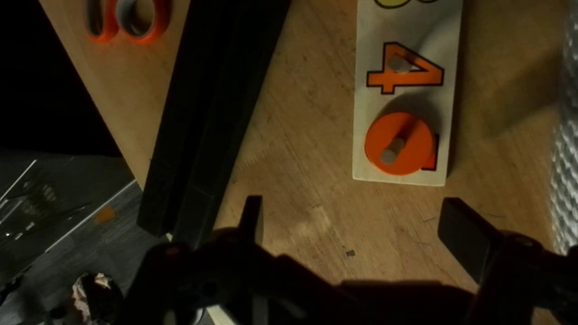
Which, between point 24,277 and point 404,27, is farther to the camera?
point 24,277

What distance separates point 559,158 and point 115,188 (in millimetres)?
1545

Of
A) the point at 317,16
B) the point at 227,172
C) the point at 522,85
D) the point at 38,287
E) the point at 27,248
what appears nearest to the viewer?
the point at 522,85

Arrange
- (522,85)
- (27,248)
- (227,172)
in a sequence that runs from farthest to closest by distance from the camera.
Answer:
(27,248) > (227,172) > (522,85)

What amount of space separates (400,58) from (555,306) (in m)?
0.13

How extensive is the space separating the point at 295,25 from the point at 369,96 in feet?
0.22

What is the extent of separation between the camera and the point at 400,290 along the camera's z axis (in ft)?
0.30

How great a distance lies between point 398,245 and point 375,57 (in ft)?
0.40

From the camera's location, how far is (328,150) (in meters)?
0.22

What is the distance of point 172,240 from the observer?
0.28 meters

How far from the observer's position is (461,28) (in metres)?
0.18

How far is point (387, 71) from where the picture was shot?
0.19 meters

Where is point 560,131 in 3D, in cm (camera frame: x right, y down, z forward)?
(13.4, -1.6, 16.5)

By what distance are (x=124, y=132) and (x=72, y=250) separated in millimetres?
1880

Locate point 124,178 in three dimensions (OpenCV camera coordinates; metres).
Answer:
(-0.688, 0.056, 1.375)

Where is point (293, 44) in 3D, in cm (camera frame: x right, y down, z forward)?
(0.2, -7.9, 21.7)

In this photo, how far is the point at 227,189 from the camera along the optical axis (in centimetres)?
26.3

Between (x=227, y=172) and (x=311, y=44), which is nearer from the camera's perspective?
(x=311, y=44)

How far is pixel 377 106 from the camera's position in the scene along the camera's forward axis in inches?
7.75

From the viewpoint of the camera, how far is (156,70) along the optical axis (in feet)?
0.87

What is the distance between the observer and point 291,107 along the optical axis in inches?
8.94

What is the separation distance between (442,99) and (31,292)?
2.63m

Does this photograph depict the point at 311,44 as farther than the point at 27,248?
No
